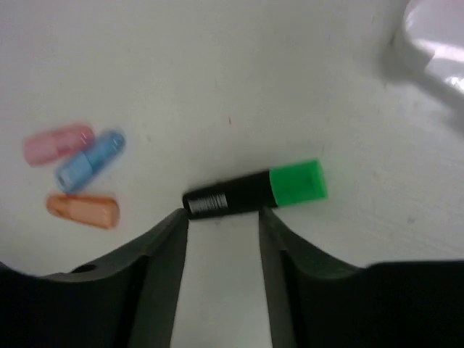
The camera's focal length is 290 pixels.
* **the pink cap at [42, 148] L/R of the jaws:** Left.
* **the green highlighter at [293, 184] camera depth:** 18.3 cm.
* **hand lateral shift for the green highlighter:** 4.4 cm to the right.
